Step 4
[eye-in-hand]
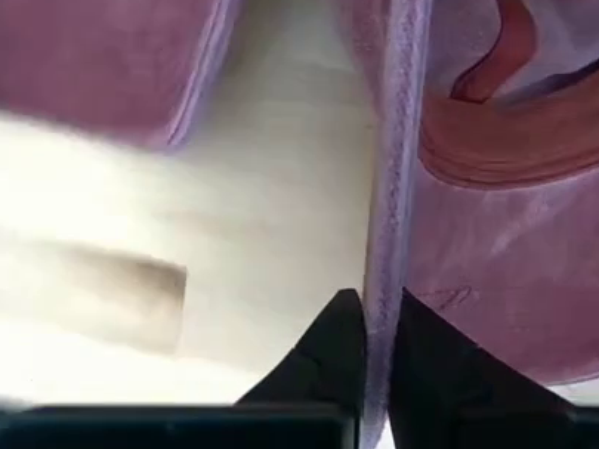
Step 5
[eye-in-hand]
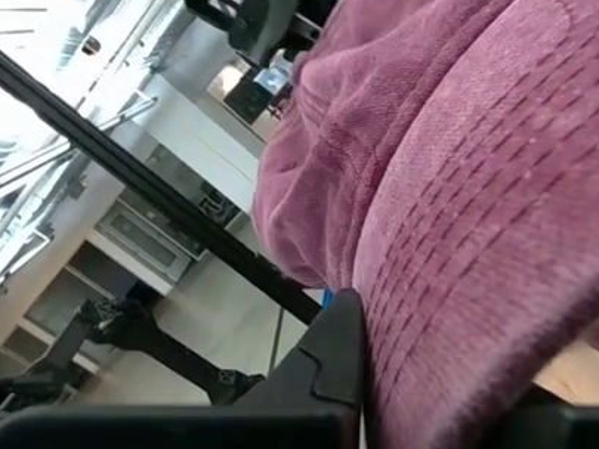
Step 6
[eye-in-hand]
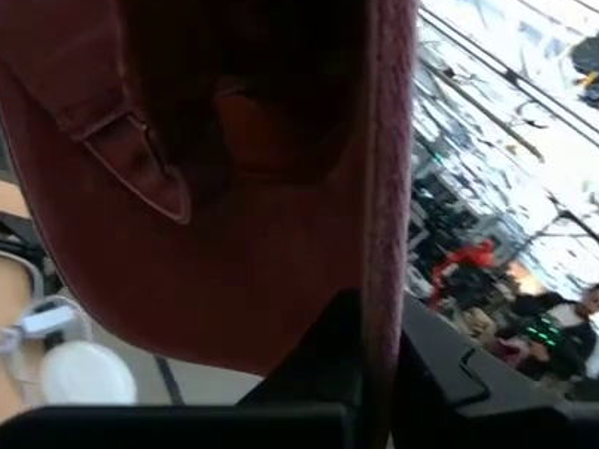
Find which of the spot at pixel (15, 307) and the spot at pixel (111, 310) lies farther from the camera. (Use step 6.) spot at pixel (15, 307)
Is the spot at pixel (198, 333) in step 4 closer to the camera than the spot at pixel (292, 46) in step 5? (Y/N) Y
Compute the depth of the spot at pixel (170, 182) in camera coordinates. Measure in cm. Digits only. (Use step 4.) 20
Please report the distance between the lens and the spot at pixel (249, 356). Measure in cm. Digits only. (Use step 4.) 23
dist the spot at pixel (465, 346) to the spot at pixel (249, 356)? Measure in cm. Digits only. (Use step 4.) 17
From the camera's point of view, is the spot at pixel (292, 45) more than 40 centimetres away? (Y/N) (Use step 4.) N
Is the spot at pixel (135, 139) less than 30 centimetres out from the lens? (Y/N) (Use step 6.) Y
